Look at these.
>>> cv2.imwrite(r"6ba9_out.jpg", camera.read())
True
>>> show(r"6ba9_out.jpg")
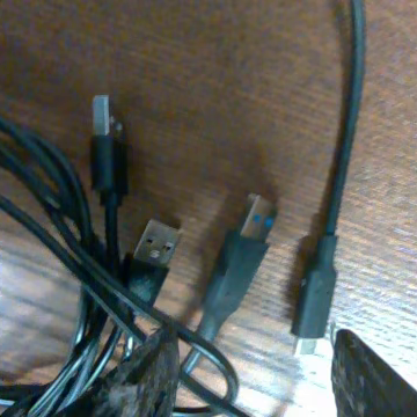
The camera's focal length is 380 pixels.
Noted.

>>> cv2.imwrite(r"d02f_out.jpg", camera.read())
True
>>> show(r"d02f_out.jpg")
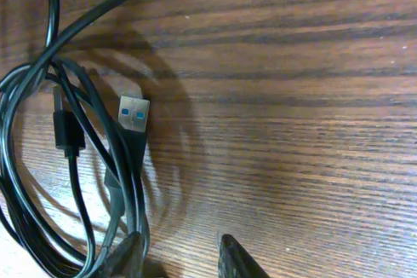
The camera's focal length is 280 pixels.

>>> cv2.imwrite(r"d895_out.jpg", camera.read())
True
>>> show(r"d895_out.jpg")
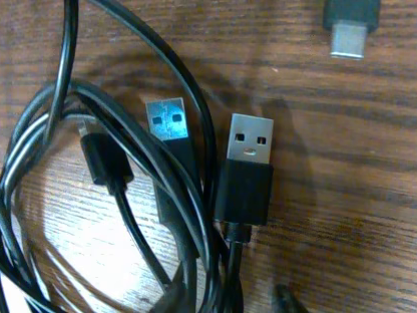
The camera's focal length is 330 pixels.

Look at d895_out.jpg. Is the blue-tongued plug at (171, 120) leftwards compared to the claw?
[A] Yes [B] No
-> A
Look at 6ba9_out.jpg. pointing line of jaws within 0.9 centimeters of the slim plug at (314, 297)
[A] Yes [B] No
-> B
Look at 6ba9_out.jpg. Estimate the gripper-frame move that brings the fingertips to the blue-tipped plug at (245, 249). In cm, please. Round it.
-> 0 centimeters left, 1 centimeter up, 3 centimeters forward
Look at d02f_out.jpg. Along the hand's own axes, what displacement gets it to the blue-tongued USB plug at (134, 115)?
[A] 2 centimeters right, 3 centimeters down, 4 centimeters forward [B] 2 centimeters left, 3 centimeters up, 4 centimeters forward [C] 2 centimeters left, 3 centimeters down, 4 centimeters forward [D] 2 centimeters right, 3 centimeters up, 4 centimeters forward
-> B
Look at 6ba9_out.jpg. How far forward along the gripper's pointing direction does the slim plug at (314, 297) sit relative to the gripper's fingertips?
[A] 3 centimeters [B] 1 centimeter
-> A
